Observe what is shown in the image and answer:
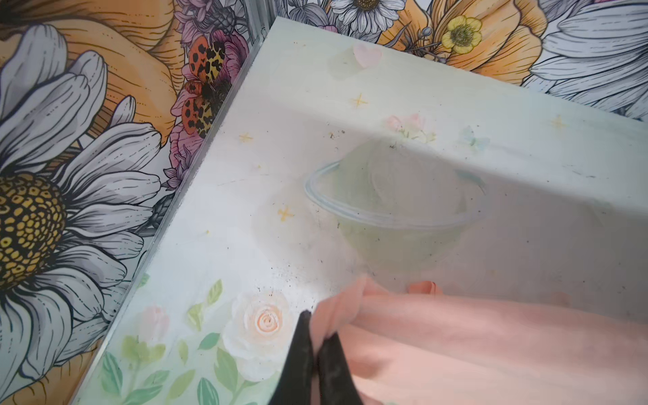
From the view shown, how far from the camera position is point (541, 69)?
0.376m

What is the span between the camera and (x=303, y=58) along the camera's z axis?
1.350 ft

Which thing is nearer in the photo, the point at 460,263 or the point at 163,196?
the point at 460,263

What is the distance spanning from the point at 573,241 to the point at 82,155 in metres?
0.621

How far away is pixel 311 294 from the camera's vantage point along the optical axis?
0.992 feet

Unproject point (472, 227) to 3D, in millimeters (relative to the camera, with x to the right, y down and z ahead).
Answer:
(225, 44, 327)

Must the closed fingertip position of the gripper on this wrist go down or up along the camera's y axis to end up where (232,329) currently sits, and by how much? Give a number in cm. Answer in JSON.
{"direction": "down", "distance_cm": 11.0}

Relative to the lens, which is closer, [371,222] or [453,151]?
[371,222]

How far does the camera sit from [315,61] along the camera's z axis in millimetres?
410

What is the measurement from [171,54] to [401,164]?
1.153ft

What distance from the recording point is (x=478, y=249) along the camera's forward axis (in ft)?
1.044

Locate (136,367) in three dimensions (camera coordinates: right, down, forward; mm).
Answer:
(-222, 200, 281)

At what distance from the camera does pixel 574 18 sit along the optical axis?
1.009 ft

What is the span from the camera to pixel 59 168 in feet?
0.721

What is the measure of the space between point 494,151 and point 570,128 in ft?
0.456

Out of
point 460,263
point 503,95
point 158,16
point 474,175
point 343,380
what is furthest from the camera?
point 503,95

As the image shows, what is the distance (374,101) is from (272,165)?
0.202 metres

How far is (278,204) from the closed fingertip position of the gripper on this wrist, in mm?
252

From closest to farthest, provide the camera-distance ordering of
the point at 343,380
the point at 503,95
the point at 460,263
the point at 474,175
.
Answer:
the point at 343,380 < the point at 460,263 < the point at 474,175 < the point at 503,95

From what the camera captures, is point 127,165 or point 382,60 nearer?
point 127,165

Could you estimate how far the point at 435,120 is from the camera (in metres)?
0.377

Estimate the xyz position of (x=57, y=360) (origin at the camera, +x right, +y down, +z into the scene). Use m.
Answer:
(-0.314, 0.189, 0.277)

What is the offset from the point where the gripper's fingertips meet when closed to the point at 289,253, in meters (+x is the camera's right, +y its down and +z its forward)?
(-0.036, 0.025, 0.223)

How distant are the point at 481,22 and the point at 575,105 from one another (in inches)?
8.50

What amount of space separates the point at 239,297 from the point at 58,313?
199 millimetres

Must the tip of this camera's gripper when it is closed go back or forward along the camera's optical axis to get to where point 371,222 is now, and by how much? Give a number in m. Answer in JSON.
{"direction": "forward", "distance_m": 0.235}

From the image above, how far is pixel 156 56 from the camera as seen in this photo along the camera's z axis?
0.280m
